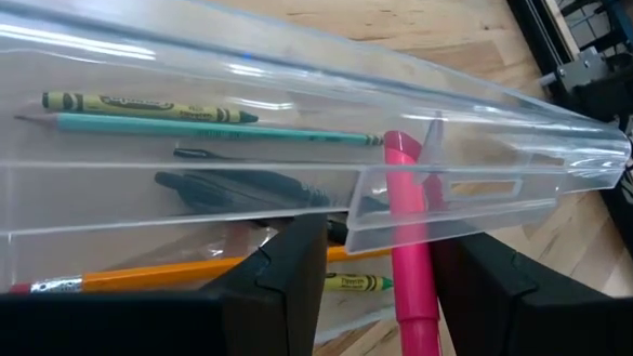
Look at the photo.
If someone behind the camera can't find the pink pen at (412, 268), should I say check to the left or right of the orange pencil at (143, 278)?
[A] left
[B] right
[B]
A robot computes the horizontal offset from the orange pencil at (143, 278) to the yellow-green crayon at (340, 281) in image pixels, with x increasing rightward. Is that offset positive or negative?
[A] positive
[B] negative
[A]
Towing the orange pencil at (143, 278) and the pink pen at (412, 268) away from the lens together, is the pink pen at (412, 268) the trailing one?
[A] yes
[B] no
[A]
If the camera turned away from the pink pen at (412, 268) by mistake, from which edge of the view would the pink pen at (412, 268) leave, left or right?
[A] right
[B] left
[A]
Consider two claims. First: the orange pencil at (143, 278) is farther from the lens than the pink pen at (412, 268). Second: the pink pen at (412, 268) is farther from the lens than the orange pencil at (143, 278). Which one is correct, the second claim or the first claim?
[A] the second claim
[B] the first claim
[B]
